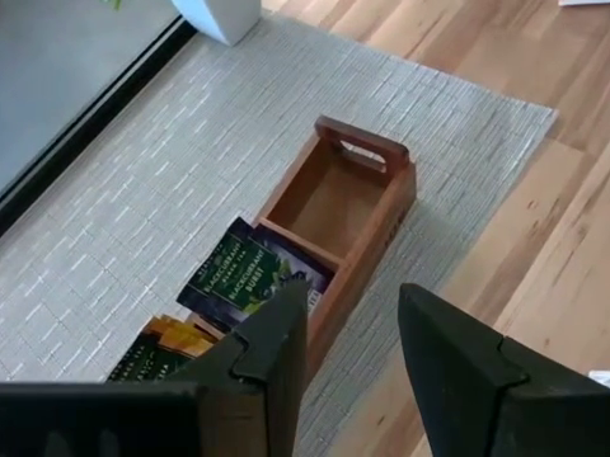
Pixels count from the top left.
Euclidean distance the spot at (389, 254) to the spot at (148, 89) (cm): 32
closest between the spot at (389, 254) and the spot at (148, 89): spot at (389, 254)
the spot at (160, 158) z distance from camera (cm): 40
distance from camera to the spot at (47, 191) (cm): 42
